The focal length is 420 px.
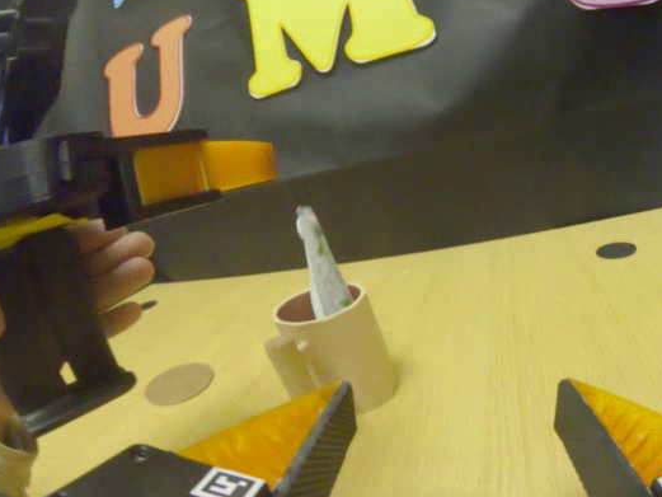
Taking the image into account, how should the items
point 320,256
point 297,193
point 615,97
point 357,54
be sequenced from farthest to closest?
point 297,193 > point 357,54 > point 615,97 > point 320,256

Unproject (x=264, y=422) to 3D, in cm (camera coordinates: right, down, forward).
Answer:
(-2.6, 6.4, 12.3)

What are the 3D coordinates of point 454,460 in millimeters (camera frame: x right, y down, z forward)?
(64, 153, 214)

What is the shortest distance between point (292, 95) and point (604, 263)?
544 millimetres

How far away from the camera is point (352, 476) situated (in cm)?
23.0

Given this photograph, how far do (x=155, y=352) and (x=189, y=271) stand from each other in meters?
0.345

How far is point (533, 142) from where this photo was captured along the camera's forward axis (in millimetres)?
498

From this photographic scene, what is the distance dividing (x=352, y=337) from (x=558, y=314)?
0.197 meters

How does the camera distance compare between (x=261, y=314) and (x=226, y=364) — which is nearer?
(x=226, y=364)

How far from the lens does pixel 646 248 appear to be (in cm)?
37.5

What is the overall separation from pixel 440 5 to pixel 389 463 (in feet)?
2.038

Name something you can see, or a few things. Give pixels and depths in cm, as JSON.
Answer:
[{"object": "desktop", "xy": [657, 342], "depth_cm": 22.8}, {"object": "round brown coaster", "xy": [179, 383], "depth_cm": 41.3}, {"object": "tube", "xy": [322, 259], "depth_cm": 28.3}, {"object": "cup", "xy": [336, 350], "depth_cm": 28.0}]

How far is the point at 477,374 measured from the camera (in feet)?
0.964

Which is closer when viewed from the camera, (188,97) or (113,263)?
(113,263)

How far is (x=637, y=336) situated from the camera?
0.812 feet

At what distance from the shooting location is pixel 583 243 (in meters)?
0.454

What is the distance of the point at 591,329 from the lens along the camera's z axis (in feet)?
0.932

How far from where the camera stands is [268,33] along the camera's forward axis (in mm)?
619
